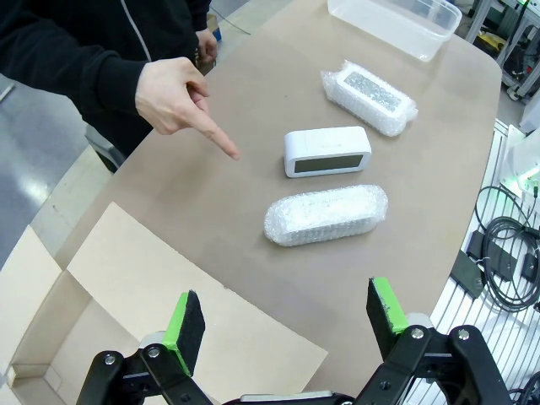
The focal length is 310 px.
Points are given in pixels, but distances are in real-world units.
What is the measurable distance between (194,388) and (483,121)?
0.72 meters

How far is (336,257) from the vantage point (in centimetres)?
45.9

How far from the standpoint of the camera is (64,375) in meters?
0.39

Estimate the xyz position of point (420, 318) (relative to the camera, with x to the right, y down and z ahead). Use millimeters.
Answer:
(57, 43, 99)

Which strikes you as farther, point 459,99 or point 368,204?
point 459,99

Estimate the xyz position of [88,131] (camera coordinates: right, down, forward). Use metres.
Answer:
(-0.794, -0.325, 1.158)

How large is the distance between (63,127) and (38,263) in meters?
1.83

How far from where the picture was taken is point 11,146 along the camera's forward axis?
170.4cm

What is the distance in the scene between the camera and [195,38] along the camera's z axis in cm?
64.6

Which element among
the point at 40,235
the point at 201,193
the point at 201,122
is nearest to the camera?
the point at 201,122

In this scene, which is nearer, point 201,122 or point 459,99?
point 201,122

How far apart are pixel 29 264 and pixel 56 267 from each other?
2.58 inches

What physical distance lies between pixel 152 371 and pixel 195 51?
29.83 inches

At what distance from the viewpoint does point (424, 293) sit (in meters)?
0.43

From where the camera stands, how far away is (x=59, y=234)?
1430 millimetres

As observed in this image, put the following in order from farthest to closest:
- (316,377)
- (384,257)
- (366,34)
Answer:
(366,34), (384,257), (316,377)

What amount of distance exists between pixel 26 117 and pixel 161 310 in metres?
2.45

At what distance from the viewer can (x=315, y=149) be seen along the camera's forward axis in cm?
44.6

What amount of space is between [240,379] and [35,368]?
1.274ft

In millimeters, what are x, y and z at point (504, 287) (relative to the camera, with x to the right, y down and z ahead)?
(557, 194, 547)

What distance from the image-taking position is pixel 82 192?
151.3 centimetres

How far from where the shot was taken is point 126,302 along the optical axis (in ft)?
1.11

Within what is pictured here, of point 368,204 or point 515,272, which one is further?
point 515,272
